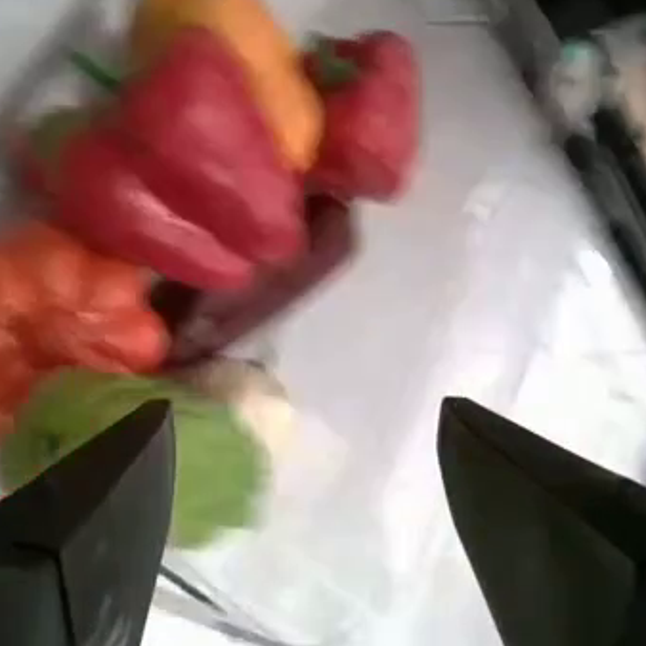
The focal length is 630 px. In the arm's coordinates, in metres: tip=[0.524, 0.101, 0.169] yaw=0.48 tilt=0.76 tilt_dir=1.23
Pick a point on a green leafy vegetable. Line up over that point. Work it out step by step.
Green leafy vegetable: at (79, 404)
Where the gripper would land: (31, 414)
Offset right in the image ≈ -0.012 m (measured in the arm's xy plane; from this camera angle, the point appears right of the landing spot)
Offset up in the image ≈ 0.004 m
Image right, in the arm's axes = (cos(yaw), sin(yaw)) = (cos(0.48), sin(0.48)) = (0.887, 0.462)
Image up, in the arm's axes = (-sin(yaw), cos(yaw)) = (-0.462, 0.887)
Move = offset right × image right + offset up × image up = -0.012 × (0.887, 0.462) + 0.004 × (-0.462, 0.887) = (-0.012, -0.002) m
New position = tip + move = (0.524, 0.101) + (-0.012, -0.002) = (0.512, 0.099) m
Distance to move = √((-0.012)² + (-0.002)²) = 0.012 m
Already lined up (within 0.02 m)? 0.012 < 0.02, so yes
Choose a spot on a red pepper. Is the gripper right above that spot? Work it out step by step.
Red pepper: at (364, 67)
Where the gripper would land: (31, 414)
Offset right in the image ≈ 0.124 m
Offset up in the image ≈ 0.158 m
Image right, in the arm's axes = (cos(yaw), sin(yaw)) = (cos(0.48), sin(0.48)) = (0.887, 0.462)
Image up, in the arm's axes = (-sin(yaw), cos(yaw)) = (-0.462, 0.887)
Move = offset right × image right + offset up × image up = 0.124 × (0.887, 0.462) + 0.158 × (-0.462, 0.887) = (0.037, 0.197) m
New position = tip + move = (0.524, 0.101) + (0.037, 0.197) = (0.561, 0.298) m
Distance to move = √(0.037² + 0.197²) = 0.200 m
Lined up (within 0.02 m)? 0.200 ≥ 0.02, so no
